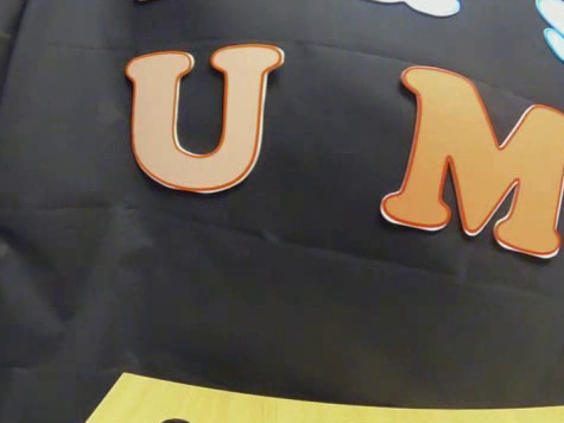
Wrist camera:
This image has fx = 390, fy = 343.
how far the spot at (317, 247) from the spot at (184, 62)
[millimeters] 454 millimeters
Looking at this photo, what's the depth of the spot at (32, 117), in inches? 24 inches
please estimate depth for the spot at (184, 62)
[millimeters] 651 millimeters
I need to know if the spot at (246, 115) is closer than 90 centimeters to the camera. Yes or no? Yes
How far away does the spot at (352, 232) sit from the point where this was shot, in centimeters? 63 centimeters
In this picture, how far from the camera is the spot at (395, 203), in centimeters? 62 centimeters
